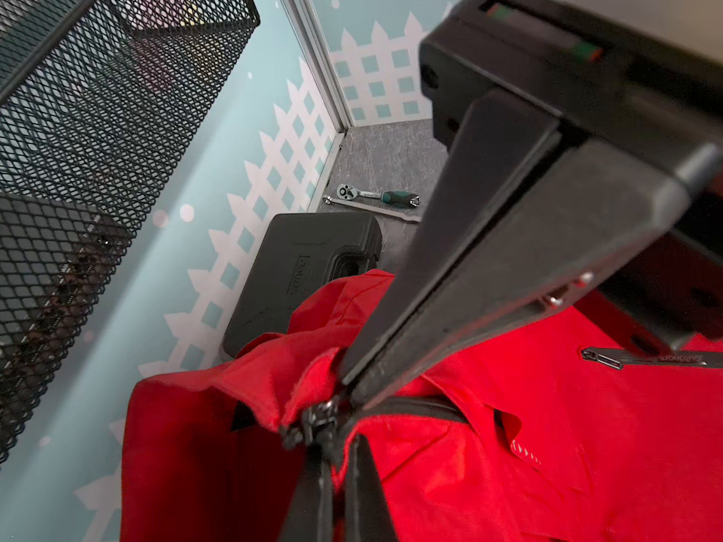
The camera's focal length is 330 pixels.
(1) Guess how far the surface at (718, 527) is from the lens. In millimetres, please. Reply in plain English.
Solution: Roughly 271 millimetres from the viewpoint.
(2) Hey, which is nearer the camera, the surface at (704, 272) or the surface at (47, 528)? Reply in plain English.
Solution: The surface at (704, 272) is in front.
(3) Determine the additional camera distance of the surface at (387, 150) over the surface at (446, 294). In millimetres, please. Reply in plain English.
Solution: That's about 559 millimetres.
(4) How much is the distance from the surface at (47, 528) to the surface at (718, 527) in millimetres? Reply in plain English.
Solution: Best guess: 571 millimetres.
(5) Estimate, in the real 3D scene, the distance from the surface at (53, 330) to the surface at (704, 272). In millimetres, please. Reply in plain English.
Solution: Roughly 236 millimetres in a straight line.
(6) Report the depth value at the surface at (576, 153). In millimetres, please. Reply in plain English.
Solution: Roughly 68 millimetres.
